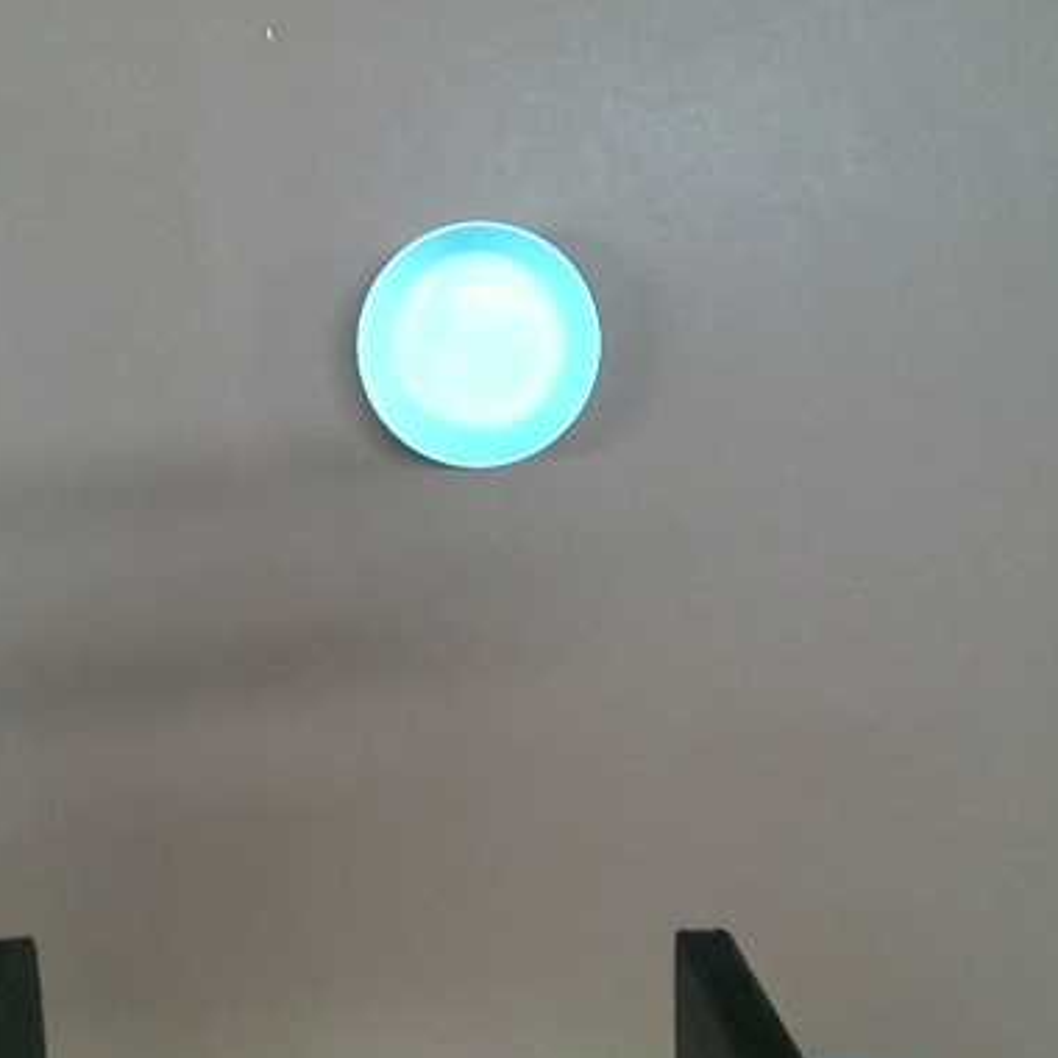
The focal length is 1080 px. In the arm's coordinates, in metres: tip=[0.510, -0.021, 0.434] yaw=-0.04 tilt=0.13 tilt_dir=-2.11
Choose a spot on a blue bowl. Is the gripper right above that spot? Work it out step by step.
Blue bowl: at (483, 338)
Going straight down, the gripper lands at: (453, 482)
Gap right in the image: about 0.017 m
Gap up in the image: about 0.077 m
Image right, in the arm's axes = (cos(yaw), sin(yaw)) = (cos(-0.04), sin(-0.04)) = (0.999, -0.040)
Image up, in the arm's axes = (-sin(yaw), cos(yaw)) = (0.040, 0.999)
Move = gap right * image right + gap up * image up = 0.017 * (0.999, -0.040) + 0.077 * (0.040, 0.999) = (0.020, 0.076) m
Target = tip + move = (0.510, -0.021) + (0.020, 0.076) = (0.530, 0.055) m
Length of the move = sqrt(0.020^2 + 0.076^2) = 0.079 m
Lined up (within 0.02 m)? 0.079 >= 0.02, so no
